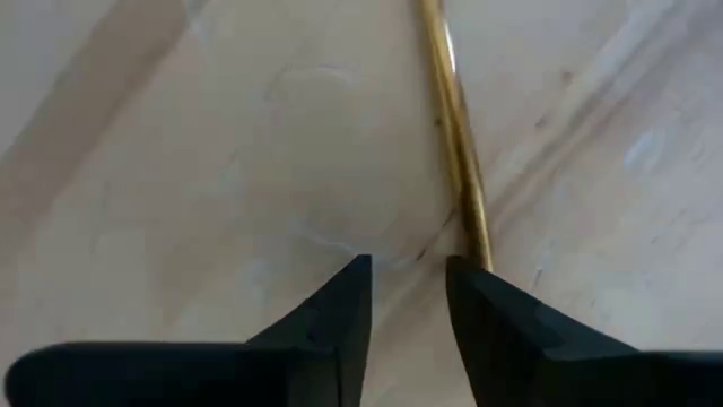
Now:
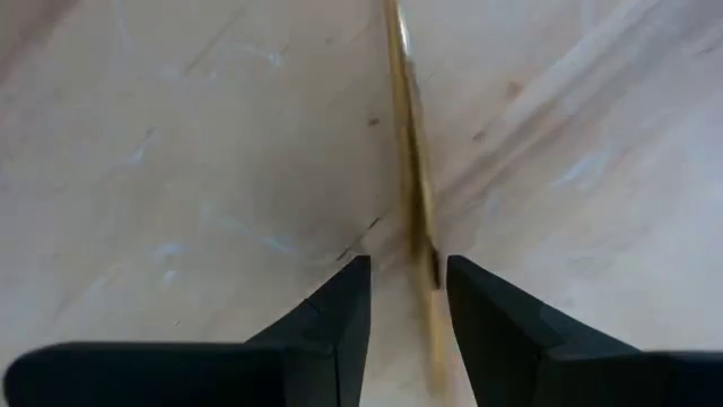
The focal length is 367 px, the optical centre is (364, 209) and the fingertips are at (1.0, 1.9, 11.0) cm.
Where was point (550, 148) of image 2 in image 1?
[609, 130]
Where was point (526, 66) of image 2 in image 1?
[576, 54]
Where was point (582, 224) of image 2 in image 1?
[649, 205]
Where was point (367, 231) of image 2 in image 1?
[441, 231]
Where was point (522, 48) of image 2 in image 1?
[569, 38]
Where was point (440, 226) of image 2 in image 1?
[503, 224]
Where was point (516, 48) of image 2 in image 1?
[563, 39]
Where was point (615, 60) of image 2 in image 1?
[660, 38]
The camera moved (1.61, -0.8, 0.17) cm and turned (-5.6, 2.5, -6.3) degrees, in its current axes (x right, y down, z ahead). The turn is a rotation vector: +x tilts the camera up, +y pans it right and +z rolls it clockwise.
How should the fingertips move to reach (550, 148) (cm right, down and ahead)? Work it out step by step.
In image 1: (609, 130)
Lens distortion: small
Corrected for the turn = (609, 130) rotated by (5.6, -2.5, 6.3) degrees = (601, 121)
Shift in x = 601 - 550 = 51 px
Pixels from centre = 601 - 364 = 237 px
Depth = (focal length × move right - pixels from centre × move ahead) / shift = (367 × 1.61 - 237 × 0.17) / 51 = (590.87 - 40.29) / 51 = 550.58 / 51 = 10.8 cm
Right of the camera = (x - centre x) × depth / focal length = (550 - 364) × 10.8 / 367 = 5.5 cm
Down from the camera = (y - centre y) × depth / focal length = (148 - 209) × 10.8 / 367 = -1.8 cm
Offset = (right, down, depth) - fingertips = (5.5, -1.8, 10.8) - (1.0, 1.9, 11.0) = (4.5, -3.7, -0.2) cm
Is that point where the fingertips would close? no
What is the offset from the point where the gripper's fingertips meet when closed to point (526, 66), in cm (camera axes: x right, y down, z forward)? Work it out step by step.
In image 1: (576, 54)
Lens distortion: small
Corrected for the turn = (576, 54) rotated by (5.6, -2.5, 6.3) degrees = (582, 39)
Shift in x = 582 - 526 = 56 px
Pixels from centre = 582 - 364 = 218 px
Depth = (focal length × move right - pixels from centre × move ahead) / shift = (367 × 1.61 - 218 × 0.17) / 56 = (590.87 - 37.06) / 56 = 553.81 / 56 = 9.9 cm
Right of the camera = (x - centre x) × depth / focal length = (526 - 364) × 9.9 / 367 = 4.4 cm
Down from the camera = (y - centre y) × depth / focal length = (66 - 209) × 9.9 / 367 = -3.9 cm
Offset = (right, down, depth) - fingertips = (4.4, -3.9, 9.9) - (1.0, 1.9, 11.0) = (3.4, -5.8, -1.1) cm
Is that point where the fingertips would close? no
